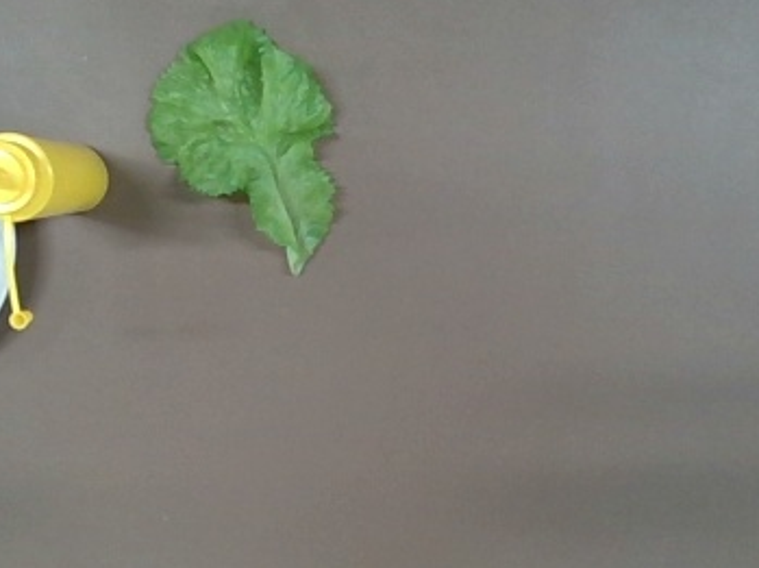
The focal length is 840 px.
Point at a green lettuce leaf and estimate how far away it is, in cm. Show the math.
Pixel: (238, 114)
Opposite edges: (174, 63), (334, 196)
Size in the image = √((334 - 174)² + (196 - 63)²) = 208 px
Actual size ≈ 14.3 cm
Distance from the camera = focal length × actual size / size in the image = 840 × 14.3 / 208 = 57.8 cm
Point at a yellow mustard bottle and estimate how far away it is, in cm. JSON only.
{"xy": [20, 179], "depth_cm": 45.1}
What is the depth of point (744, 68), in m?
0.575
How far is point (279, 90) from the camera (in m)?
0.571
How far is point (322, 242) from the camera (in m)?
0.606
